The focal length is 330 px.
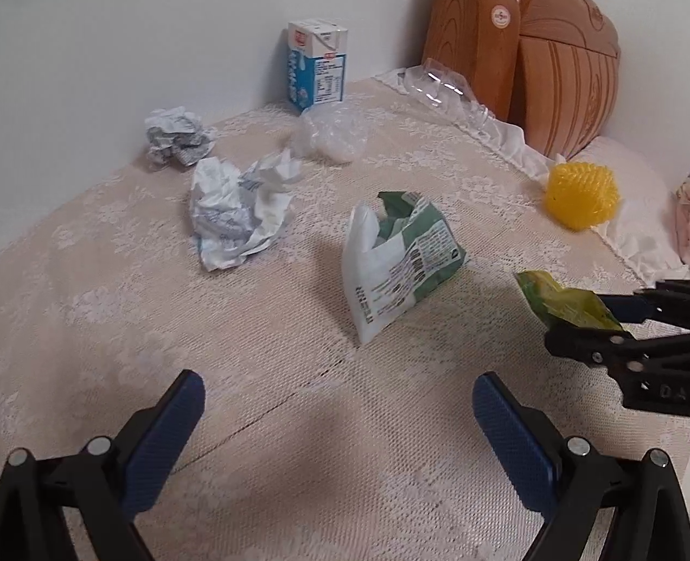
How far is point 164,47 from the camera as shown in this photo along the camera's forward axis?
22.3 cm

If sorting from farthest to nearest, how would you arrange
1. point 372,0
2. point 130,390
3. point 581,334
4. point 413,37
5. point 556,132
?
1. point 556,132
2. point 413,37
3. point 372,0
4. point 130,390
5. point 581,334

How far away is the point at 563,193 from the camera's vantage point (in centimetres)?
26.1

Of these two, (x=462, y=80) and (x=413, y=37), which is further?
(x=413, y=37)

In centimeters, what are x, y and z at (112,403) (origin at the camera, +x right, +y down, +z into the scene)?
(-14.3, 7.5, 16.0)

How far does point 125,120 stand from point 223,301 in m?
0.22

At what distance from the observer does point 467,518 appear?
0.460 ft

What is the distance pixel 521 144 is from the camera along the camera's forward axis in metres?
0.34

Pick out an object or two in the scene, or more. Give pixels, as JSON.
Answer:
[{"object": "lace tablecloth", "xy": [290, 314]}]

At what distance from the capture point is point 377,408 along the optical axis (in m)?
0.18

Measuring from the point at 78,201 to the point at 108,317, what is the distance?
158mm

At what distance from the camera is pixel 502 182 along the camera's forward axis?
0.30m

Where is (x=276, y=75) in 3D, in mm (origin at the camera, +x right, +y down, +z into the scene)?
(-77, -237, 330)

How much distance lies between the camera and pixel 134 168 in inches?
10.97

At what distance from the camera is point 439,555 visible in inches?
5.03

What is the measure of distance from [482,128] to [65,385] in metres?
0.48

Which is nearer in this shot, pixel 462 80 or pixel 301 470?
pixel 301 470

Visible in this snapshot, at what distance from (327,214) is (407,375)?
0.14 metres
